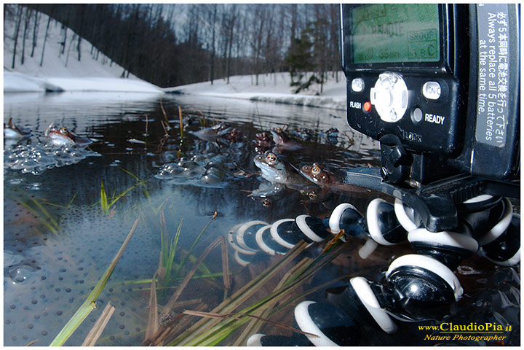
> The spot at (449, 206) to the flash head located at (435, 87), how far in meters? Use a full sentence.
The flash head located at (435, 87) lies at a distance from the spot at (449, 206) of about 0.057 m.
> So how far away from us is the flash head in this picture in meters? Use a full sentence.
The range from the camera to the flash head is 0.234 m.
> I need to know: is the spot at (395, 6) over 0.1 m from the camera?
yep
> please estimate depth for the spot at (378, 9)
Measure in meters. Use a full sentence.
Looking through the camera, the spot at (378, 9) is about 0.263 m away.
